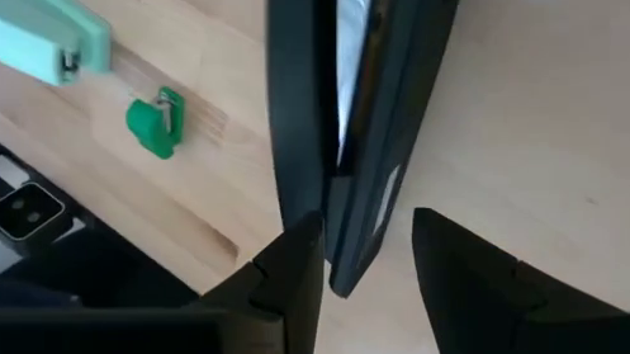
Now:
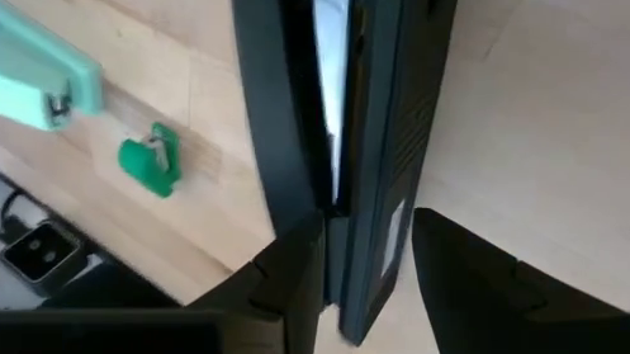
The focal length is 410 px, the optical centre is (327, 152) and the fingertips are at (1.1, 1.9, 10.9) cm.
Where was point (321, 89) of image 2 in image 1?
[336, 62]
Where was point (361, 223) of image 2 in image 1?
[361, 189]
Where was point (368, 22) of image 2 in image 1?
[390, 3]
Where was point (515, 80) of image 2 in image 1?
[505, 61]
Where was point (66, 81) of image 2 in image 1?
[78, 39]
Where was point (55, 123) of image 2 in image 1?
[64, 79]
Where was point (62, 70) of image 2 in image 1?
[75, 28]
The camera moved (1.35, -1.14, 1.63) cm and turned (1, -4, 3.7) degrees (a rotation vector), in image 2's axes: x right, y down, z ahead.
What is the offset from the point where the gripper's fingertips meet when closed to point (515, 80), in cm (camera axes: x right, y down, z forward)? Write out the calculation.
Same point in image 1: (505, 61)
Lens distortion: small
Without the rotation = (505, 61) rotated by (-1, 4, -3.7) degrees = (533, 53)
Shift in y = 53 - 80 = -27 px
Pixels from centre = 53 - 152 = -99 px
Depth = (focal length · move down - pixels from centre · move ahead) / shift = (410 · (-1.14) - (-99) · 1.63) / (-27) = (-467.4 - (-161.37)) / (-27) = -306.03 / (-27) = 11.3 cm
Right of the camera = (x - centre x) · depth / focal length = (515 - 327) · 11.3 / 410 = 5.2 cm
Down from the camera = (y - centre y) · depth / focal length = (80 - 152) · 11.3 / 410 = -2.0 cm
From the fingertips = (right, down, depth) - fingertips = (5.2, -2.0, 11.3) - (1.1, 1.9, 10.9) = (4.1, -3.9, 0.4) cm
Between the fingers? no
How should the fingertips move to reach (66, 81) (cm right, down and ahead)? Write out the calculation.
Same point in image 1: (78, 39)
Lens distortion: small
Without the rotation = (78, 39) rotated by (-1, 4, -3.7) degrees = (110, 66)
Shift in x = 110 - 66 = 44 px
Pixels from centre = 110 - 327 = -217 px
Depth = (focal length · move right - pixels from centre · move ahead) / shift = (410 · 1.35 - (-217) · 1.63) / 44 = (553.5 - (-353.71)) / 44 = 907.21 / 44 = 20.6 cm
Right of the camera ≈ -13.3 cm
Down from the camera ≈ -3.6 cm
From the fingertips = (right, down, depth) - fingertips = (-13.3, -3.6, 20.6) - (1.1, 1.9, 10.9) = (-14.4, -5.5, 9.7) cm
Between the fingers? no
